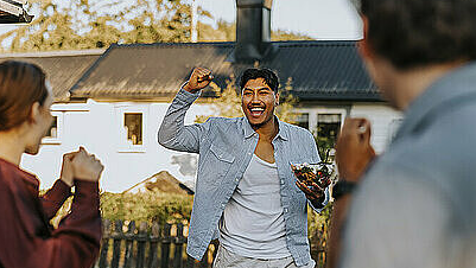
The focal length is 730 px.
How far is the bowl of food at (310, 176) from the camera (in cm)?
407.8
